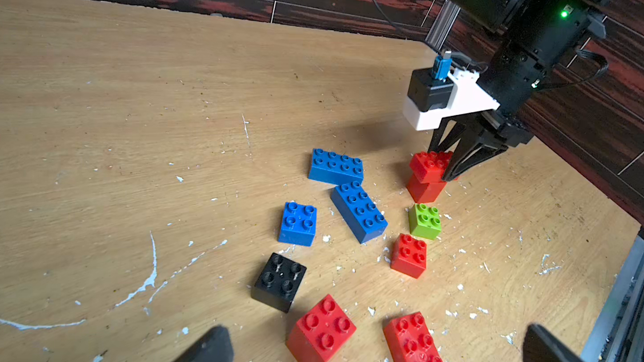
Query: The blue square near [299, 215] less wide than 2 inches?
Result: yes
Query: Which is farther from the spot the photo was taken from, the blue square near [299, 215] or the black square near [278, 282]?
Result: the blue square
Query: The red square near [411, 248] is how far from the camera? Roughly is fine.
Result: about 12 inches
